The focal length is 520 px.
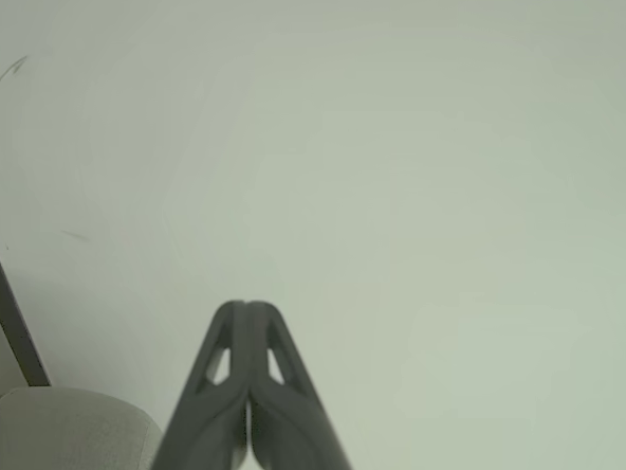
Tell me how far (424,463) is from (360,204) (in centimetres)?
38.9

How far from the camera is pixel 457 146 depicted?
49.7 cm

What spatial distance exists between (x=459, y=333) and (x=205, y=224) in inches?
11.73

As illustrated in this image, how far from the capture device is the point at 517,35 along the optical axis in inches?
18.28

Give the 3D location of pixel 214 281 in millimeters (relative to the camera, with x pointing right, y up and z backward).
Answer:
(-107, -50, -551)

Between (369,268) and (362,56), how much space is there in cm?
20.4

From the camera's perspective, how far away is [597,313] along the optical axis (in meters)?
0.56

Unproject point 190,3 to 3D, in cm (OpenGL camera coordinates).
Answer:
(-10.5, 19.9, -45.0)

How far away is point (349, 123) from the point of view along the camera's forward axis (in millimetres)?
489

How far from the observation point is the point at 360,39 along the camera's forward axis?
0.46 m

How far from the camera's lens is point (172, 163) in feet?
1.65

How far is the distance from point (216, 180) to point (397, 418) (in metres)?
0.38

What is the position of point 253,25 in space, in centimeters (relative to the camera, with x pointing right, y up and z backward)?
(-5.2, 18.0, -45.7)

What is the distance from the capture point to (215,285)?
554 millimetres

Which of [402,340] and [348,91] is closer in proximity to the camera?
[348,91]

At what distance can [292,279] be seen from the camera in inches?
21.64

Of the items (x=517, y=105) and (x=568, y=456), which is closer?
(x=517, y=105)

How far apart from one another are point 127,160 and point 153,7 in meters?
0.14

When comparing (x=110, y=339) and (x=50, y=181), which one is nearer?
(x=50, y=181)

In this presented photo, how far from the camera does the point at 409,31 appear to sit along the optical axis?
0.46 meters

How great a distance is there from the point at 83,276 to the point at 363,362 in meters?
0.34
